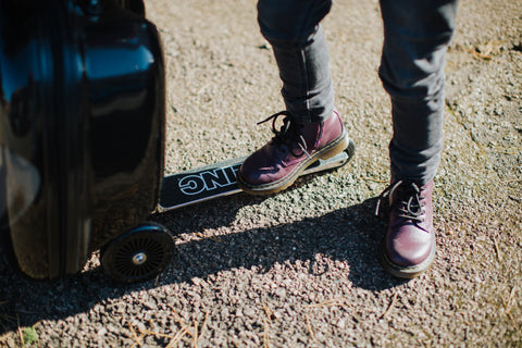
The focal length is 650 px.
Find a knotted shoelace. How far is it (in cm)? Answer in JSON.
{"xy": [287, 133], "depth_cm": 125.4}
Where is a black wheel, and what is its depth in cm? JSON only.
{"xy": [138, 253], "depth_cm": 109.2}
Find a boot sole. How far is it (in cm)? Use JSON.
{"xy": [298, 169], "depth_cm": 127.1}
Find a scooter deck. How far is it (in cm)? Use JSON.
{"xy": [223, 179], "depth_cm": 128.5}
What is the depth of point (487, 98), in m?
1.504
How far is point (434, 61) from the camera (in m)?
1.015
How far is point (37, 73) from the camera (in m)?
0.875
